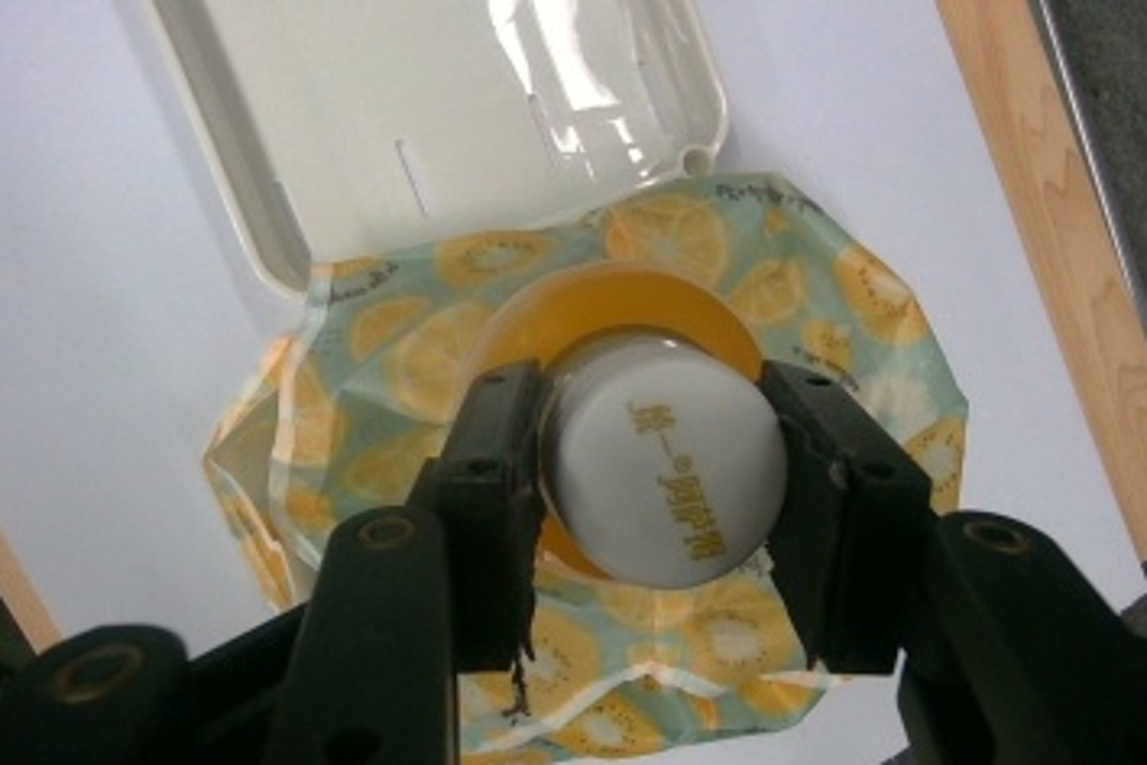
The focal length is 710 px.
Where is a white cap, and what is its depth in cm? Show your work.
Pixel: (662, 445)
Endpoints: (542, 460), (785, 460)
Size in pixels = 785 − 542 = 243 px
Actual size ≈ 3.1 cm
Depth = focal length × actual size / size in pixels = 710 × 3.1 / 243 = 9.1 cm
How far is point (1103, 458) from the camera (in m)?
0.41
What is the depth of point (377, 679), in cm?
5.3
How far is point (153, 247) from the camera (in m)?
0.30
